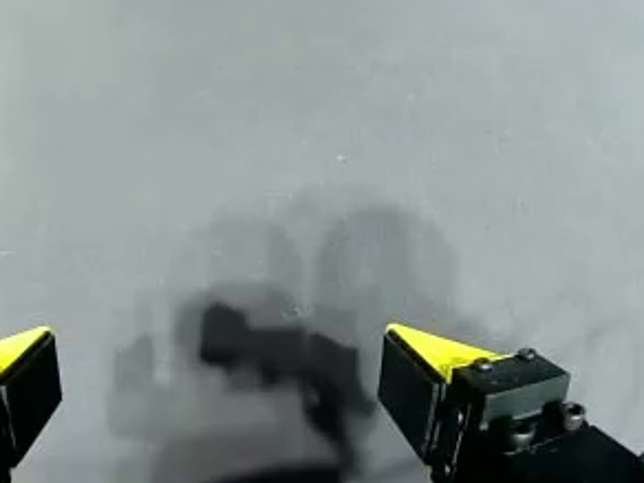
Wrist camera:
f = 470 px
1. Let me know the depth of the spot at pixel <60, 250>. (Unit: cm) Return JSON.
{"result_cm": 23.5}
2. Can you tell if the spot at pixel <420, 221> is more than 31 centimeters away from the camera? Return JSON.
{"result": false}
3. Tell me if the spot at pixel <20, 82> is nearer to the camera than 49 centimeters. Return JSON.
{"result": true}
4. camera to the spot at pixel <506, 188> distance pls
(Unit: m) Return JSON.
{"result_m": 0.255}
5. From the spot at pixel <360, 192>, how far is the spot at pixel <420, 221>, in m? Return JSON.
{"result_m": 0.036}
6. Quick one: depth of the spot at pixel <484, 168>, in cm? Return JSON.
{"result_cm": 25.6}
